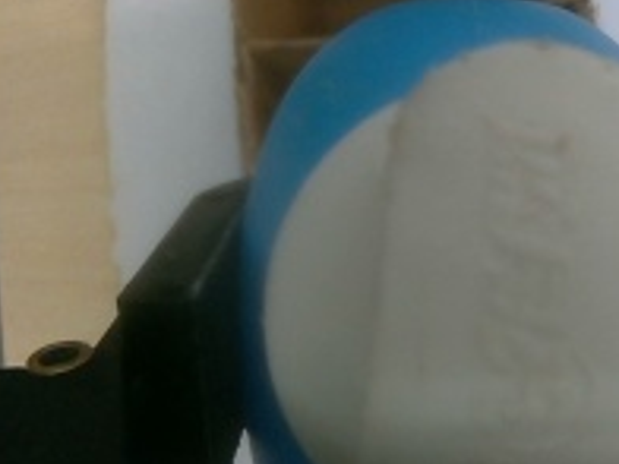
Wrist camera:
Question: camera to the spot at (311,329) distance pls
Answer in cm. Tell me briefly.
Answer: That's 6.8 cm.

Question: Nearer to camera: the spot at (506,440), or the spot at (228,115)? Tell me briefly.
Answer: the spot at (506,440)

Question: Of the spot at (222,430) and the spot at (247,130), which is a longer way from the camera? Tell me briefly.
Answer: The spot at (247,130) is the farther one.

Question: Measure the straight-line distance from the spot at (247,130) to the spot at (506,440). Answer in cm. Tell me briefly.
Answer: Somewhere around 14.9 cm.

